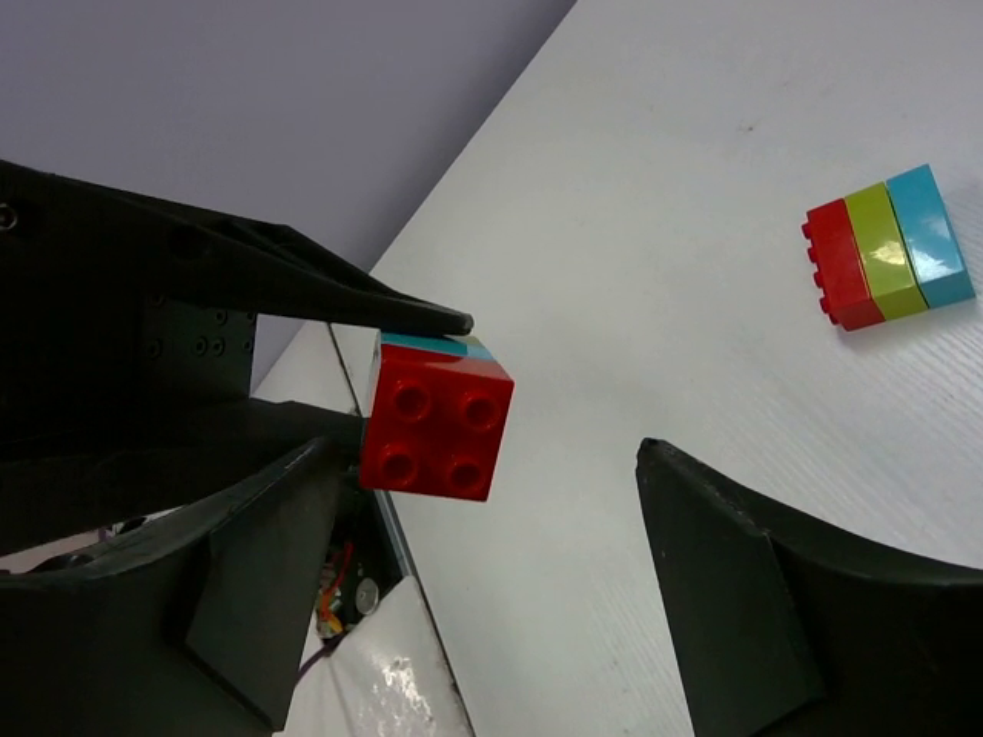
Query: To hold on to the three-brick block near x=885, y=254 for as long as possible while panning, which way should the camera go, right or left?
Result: Right
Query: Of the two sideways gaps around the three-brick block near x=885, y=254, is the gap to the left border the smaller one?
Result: No
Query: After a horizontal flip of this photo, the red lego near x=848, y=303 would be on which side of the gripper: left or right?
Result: Left
